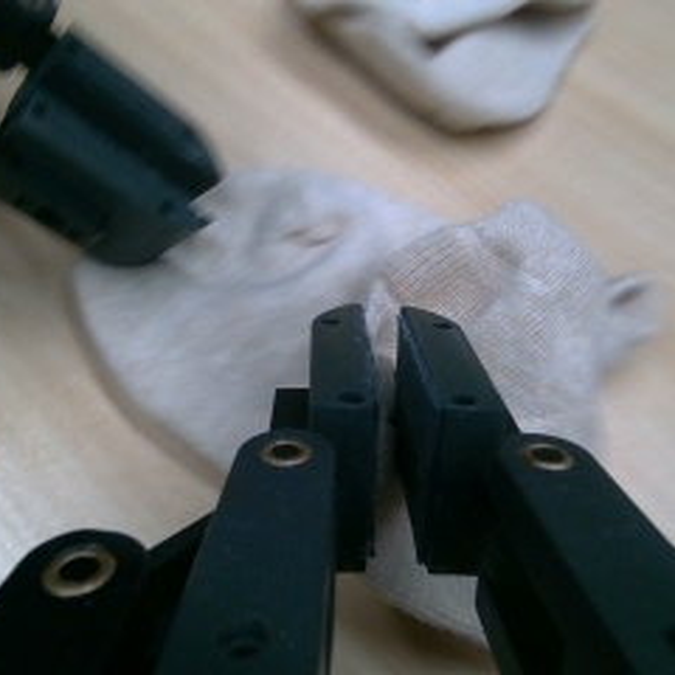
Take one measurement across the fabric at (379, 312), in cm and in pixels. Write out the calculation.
True span ≈ 13.1 cm
Edges: (84, 328), (652, 298)
Span in the image = sqrt((652 - 84)^2 + (328 - 298)^2) = 569 px
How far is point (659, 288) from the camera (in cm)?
15.1
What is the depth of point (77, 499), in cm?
11.1
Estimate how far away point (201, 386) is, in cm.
10.7
